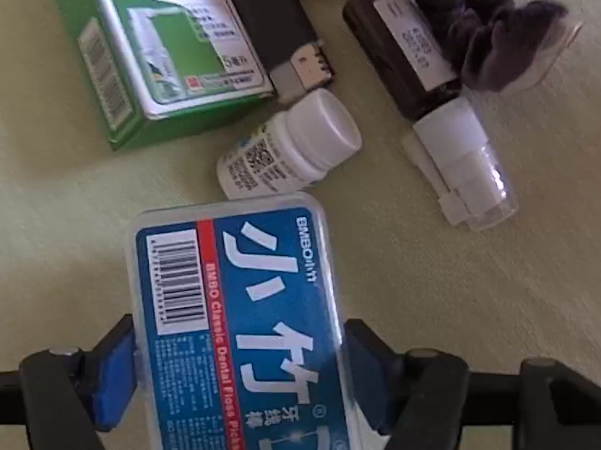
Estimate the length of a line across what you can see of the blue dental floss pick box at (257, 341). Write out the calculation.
Real span ≈ 4.9 cm
Edge pixels: (138, 354), (341, 333)
Span in pixels = √((341 - 138)² + (354 - 333)²) = 204 px
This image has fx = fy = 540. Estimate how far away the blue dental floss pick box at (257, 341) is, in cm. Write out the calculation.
Distance = focal length · real span / span in pixels = 540 · 4.9 / 204 = 13.0 cm
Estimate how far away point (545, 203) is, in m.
0.178
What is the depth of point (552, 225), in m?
0.177
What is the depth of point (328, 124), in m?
0.164
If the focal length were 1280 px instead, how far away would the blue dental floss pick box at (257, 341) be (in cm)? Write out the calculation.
Distance = focal length · real span / span in pixels = 1280 · 4.9 / 204 = 30.7 cm
